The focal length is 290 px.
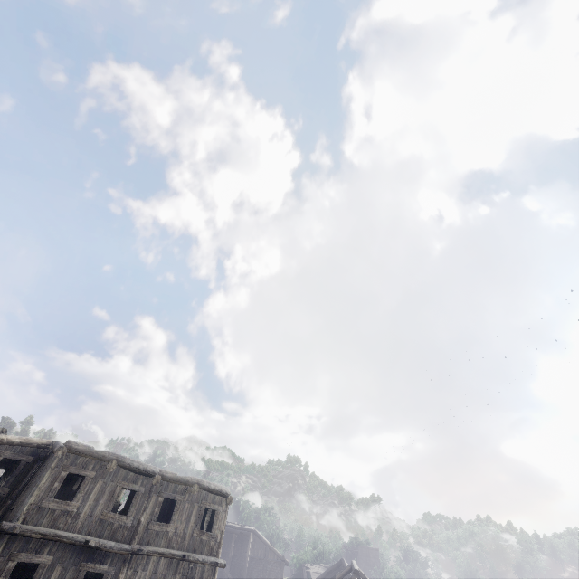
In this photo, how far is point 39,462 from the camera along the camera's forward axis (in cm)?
1309

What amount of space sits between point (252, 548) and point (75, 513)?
41049 millimetres

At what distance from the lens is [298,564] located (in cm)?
4631

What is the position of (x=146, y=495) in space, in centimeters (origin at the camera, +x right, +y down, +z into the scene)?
(-676, 970, 1365)

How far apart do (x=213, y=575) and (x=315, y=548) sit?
5097cm

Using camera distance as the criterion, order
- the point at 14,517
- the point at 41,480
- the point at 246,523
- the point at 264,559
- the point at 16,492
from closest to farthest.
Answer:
the point at 14,517, the point at 41,480, the point at 16,492, the point at 264,559, the point at 246,523

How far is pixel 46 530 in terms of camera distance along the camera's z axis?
1087cm

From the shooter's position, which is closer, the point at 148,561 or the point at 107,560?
the point at 107,560

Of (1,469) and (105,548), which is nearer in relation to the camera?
(105,548)

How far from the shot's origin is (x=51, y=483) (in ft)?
38.1

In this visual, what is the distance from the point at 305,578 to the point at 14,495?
145 ft

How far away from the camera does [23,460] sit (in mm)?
12852

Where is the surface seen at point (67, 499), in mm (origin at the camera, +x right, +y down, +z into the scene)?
(-11316, 10717, 14750)

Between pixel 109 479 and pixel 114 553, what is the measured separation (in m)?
2.74

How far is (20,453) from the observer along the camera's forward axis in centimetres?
1296

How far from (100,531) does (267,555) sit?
40.4 meters

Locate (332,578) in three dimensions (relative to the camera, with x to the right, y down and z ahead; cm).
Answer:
(336, 2259, 2262)

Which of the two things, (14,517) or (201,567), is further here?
(201,567)

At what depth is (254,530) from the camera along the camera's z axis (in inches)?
1682

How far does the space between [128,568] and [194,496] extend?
3.59 meters

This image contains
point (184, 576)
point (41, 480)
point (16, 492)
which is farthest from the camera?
point (184, 576)

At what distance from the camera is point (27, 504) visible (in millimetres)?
10867

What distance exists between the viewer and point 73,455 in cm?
1249
